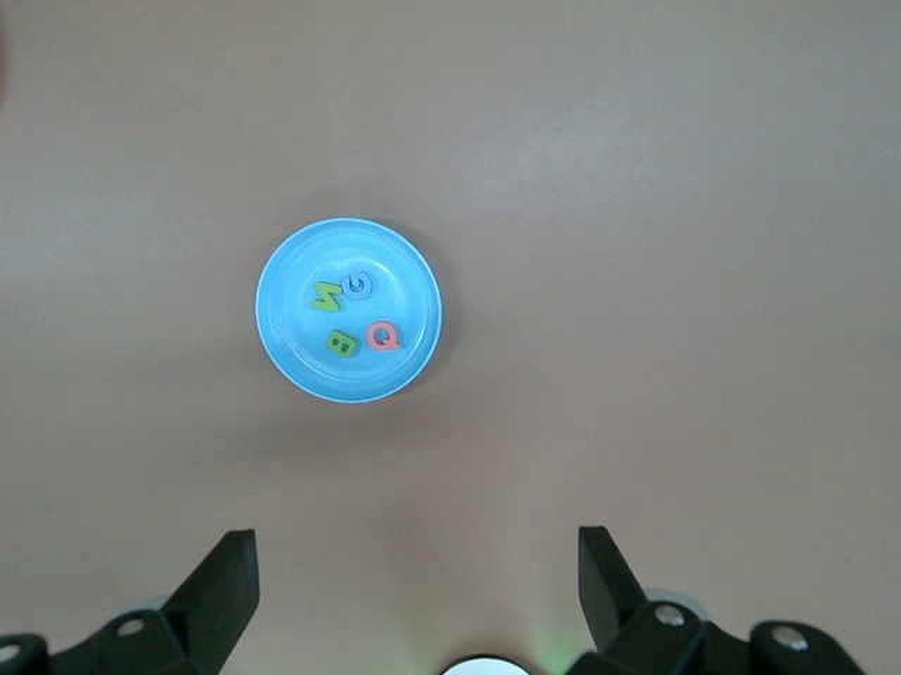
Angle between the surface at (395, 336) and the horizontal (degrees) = 7
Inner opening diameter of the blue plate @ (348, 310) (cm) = 17.7
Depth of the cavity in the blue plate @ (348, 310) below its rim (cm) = 2.0
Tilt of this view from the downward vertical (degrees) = 11
